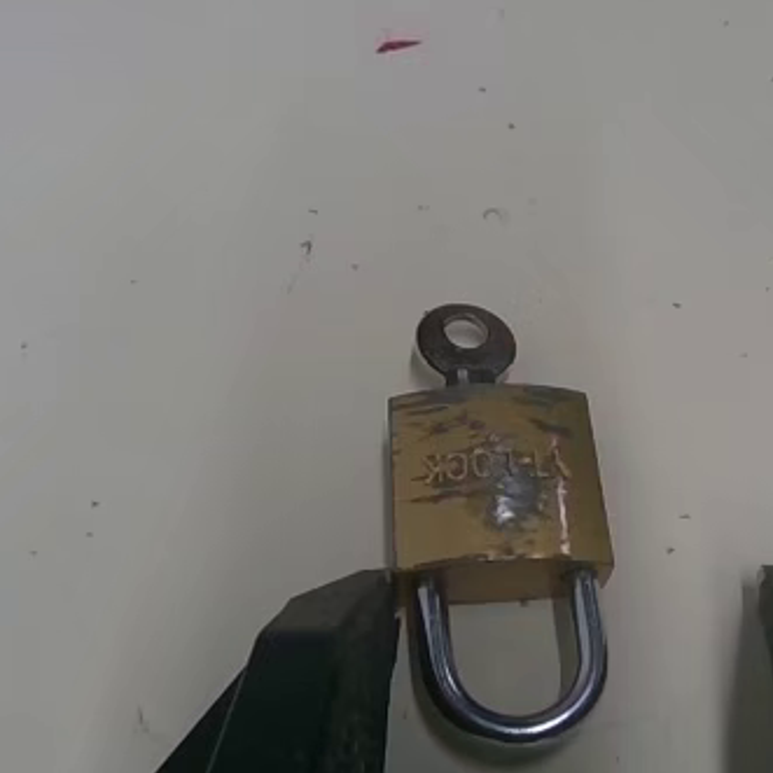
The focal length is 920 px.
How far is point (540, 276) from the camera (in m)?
0.130
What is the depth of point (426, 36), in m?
0.156
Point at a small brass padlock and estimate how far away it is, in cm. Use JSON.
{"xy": [496, 489], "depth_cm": 9.9}
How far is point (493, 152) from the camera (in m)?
0.142
